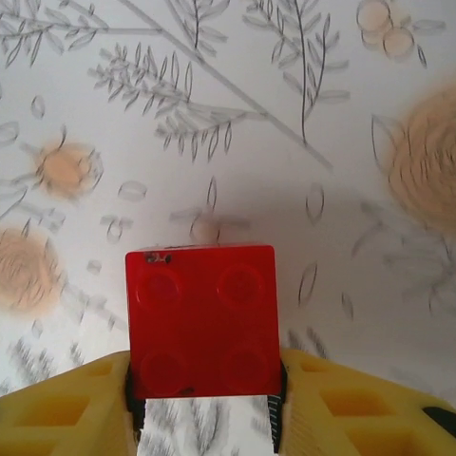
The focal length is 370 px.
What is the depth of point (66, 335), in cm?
12.3
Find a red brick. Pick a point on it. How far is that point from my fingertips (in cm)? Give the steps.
Where the fingertips would meet: at (206, 369), depth ≈ 9.3 cm
Red brick: at (200, 322), depth ≈ 7.7 cm
Forward = object depth - fingertip depth = 7.7 - 9.3 = -1.6 cm
Right of the fingertips ≈ -0.1 cm
Down from the fingertips ≈ -1.6 cm
Total distance = sqrt(forward^2 + right^2 + down^2) = sqrt((-1.6)^2 + (-0.1)^2 + (-1.6)^2) = 2.3 cm
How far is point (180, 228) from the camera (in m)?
0.115
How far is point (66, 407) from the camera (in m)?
0.072
